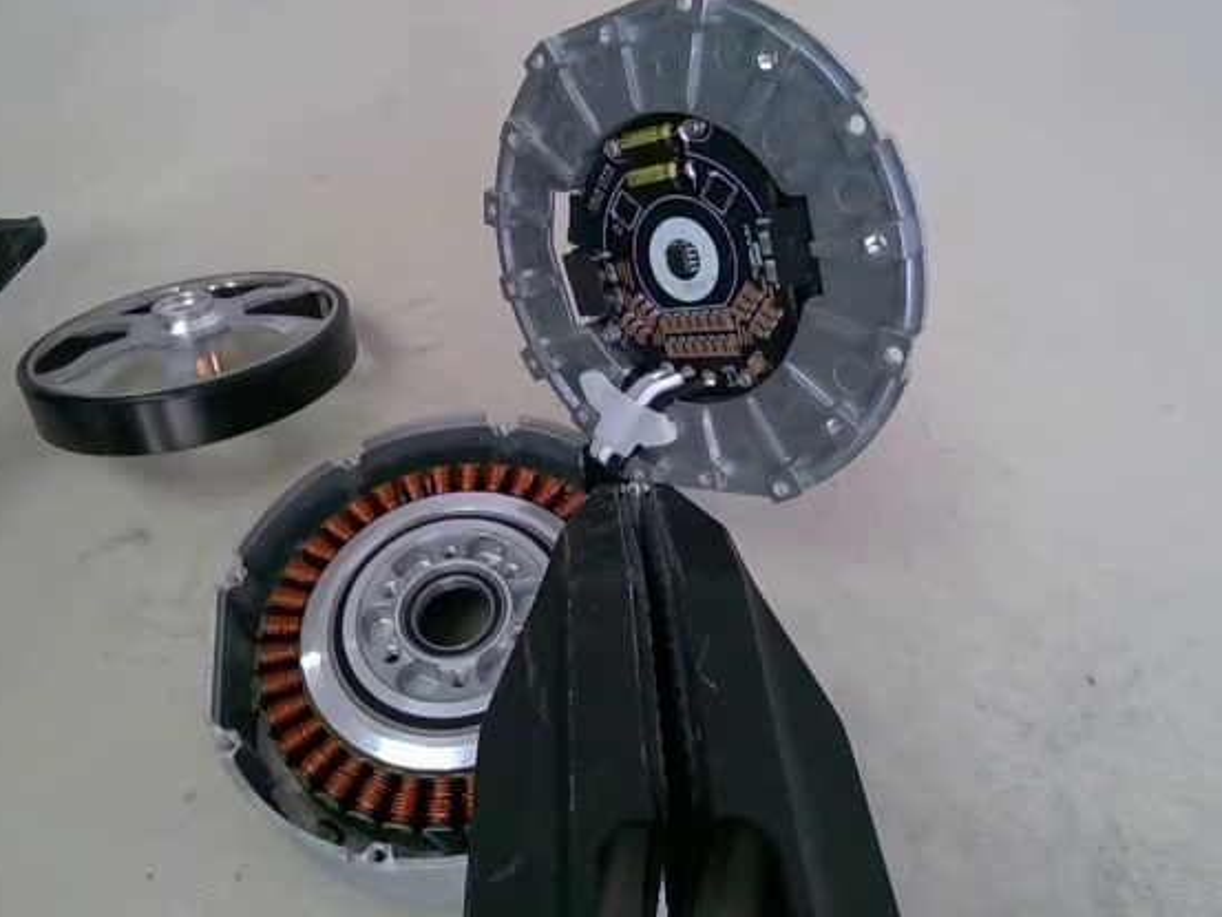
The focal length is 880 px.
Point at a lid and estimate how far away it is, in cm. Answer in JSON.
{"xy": [706, 219], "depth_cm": 15.1}
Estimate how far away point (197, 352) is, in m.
0.218
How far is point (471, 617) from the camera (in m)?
0.169
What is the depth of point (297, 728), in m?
0.154
